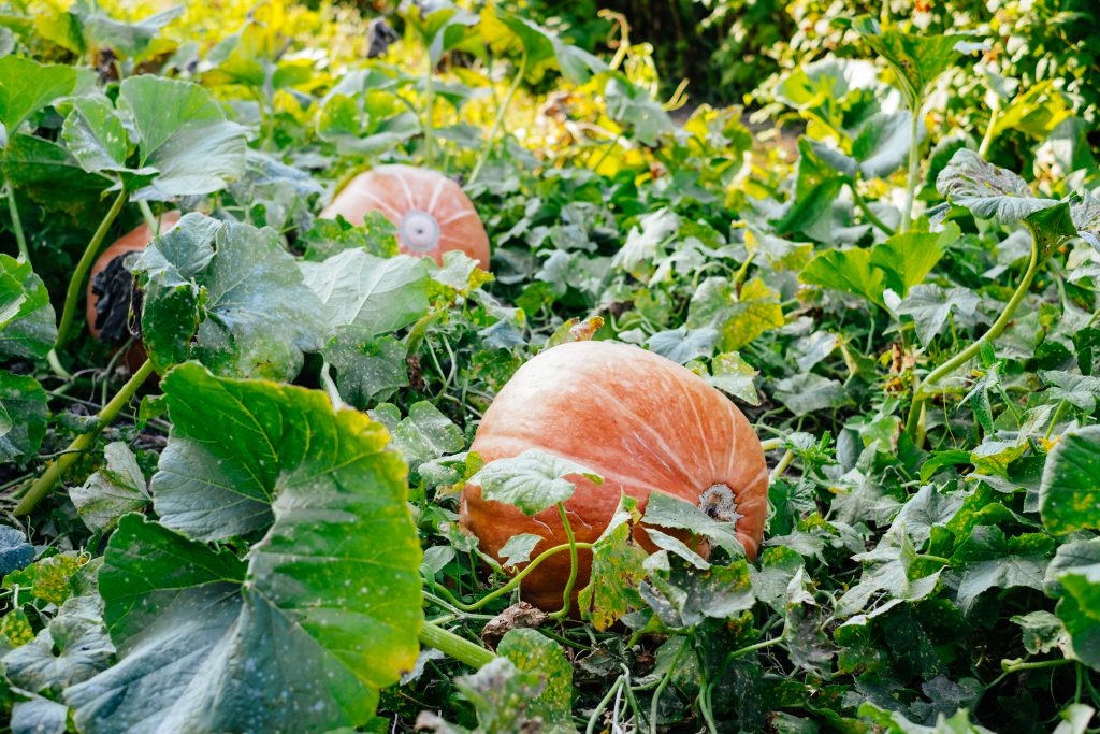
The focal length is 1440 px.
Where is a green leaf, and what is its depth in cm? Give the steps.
Pixel: (226, 300)
Opposite edges: (138, 260), (320, 346)
Size in pixels = sqrt((320 - 138)^2 + (346 - 260)^2) = 201 px
Actual size: about 22.2 cm
Depth = focal length * actual size / size in pixels = 1440 * 22.2 / 201 = 159.0 cm
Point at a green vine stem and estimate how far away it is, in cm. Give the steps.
Pixel: (969, 350)
Opposite edges: (906, 429), (1038, 238)
Size in pixels = sqrt((1038 - 906)^2 + (429 - 238)^2) = 232 px
Actual size: about 28.3 cm
Depth = focal length * actual size / size in pixels = 1440 * 28.3 / 232 = 175.7 cm
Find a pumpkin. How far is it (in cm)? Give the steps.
Pixel: (620, 447)
Opposite edges: (465, 487), (756, 439)
Size in pixels = sqrt((756 - 465)^2 + (487 - 439)^2) = 295 px
Actual size: about 33.0 cm
Depth = focal length * actual size / size in pixels = 1440 * 33.0 / 295 = 161.1 cm
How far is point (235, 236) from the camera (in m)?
1.60
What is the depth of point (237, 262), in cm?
160.2
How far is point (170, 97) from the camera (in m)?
1.81
